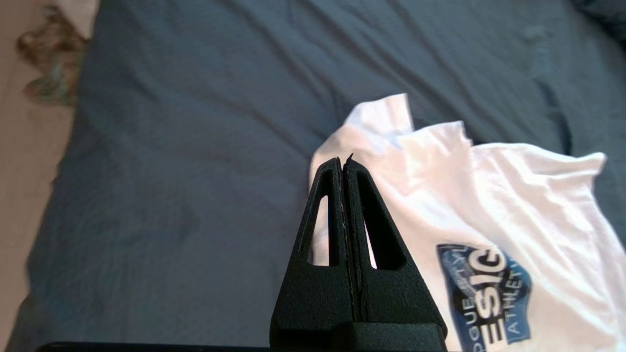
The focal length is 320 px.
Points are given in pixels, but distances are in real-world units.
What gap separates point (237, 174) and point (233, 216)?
0.042 meters

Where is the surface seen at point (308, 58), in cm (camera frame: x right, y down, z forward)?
(-0.5, -14.6, 37.7)

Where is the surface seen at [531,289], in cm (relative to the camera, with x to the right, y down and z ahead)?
(28.5, 14.1, 41.0)

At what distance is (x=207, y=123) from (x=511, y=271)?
39.9 cm

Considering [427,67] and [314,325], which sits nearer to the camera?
[314,325]

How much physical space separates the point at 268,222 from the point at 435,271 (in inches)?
8.23

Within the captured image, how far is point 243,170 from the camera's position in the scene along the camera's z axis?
31.0 cm

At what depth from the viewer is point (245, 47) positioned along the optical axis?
1.138 feet

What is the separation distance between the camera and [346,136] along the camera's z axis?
1.055 ft

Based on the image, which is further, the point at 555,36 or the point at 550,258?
the point at 555,36

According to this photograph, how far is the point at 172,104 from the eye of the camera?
300mm

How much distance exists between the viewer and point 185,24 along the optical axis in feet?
1.069

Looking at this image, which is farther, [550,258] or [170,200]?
[550,258]

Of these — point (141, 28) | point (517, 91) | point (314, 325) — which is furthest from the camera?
point (517, 91)

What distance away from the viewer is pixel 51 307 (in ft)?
0.782

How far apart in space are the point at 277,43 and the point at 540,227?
46.1 centimetres

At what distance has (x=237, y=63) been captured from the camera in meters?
0.339

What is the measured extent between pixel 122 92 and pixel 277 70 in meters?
0.158

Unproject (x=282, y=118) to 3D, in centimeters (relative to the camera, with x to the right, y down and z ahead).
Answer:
(-3.4, -6.9, 34.7)

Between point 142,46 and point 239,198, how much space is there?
0.176 metres

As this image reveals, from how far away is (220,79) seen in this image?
32.7cm

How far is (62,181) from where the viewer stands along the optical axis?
271 mm

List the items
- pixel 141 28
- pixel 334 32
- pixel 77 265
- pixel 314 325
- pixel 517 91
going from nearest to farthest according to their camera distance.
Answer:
pixel 314 325 → pixel 77 265 → pixel 141 28 → pixel 334 32 → pixel 517 91
